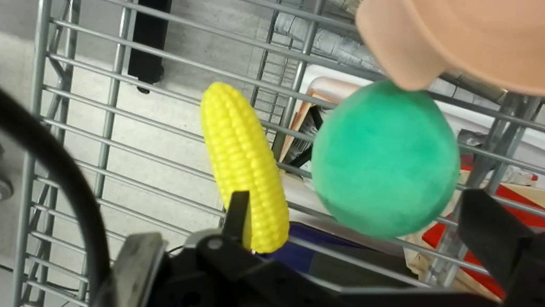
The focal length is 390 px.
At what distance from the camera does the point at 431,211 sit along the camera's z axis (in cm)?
16.4

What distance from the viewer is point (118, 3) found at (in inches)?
8.75

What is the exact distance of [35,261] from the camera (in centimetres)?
28.2

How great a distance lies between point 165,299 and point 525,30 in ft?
0.57

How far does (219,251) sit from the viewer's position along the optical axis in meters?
0.11

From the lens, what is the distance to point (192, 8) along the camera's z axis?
92.4 centimetres

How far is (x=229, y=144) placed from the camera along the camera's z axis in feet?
0.64

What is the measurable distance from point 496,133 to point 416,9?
3.89 inches

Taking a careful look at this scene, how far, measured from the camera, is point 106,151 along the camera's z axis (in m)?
0.25

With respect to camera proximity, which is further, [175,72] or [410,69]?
[175,72]

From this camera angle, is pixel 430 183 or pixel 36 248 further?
pixel 36 248

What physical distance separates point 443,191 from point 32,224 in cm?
26.0

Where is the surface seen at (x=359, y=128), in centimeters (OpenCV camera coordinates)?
(3.8, -1.1, 16.7)

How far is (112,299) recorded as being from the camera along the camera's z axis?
0.306ft

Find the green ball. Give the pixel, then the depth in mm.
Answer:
(385, 161), 160 mm

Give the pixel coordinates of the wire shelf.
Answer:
[40, 54]

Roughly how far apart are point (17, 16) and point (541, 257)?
1.26m

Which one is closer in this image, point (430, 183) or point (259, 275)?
point (259, 275)

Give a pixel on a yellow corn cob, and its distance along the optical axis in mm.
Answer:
[244,170], 195 mm

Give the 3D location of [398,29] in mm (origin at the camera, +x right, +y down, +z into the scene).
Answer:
(48, -47, 147)
